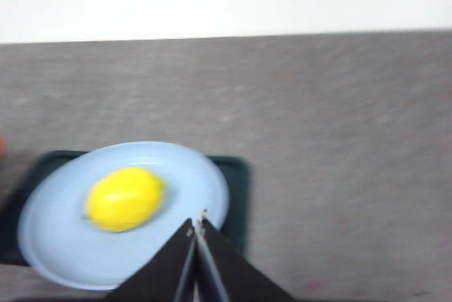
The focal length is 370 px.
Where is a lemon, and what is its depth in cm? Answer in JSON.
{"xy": [124, 197], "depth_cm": 34.4}
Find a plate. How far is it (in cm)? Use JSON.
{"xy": [58, 241], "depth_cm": 36.2}
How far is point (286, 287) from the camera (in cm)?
32.6
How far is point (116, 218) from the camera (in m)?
0.34
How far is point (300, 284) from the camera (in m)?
0.33
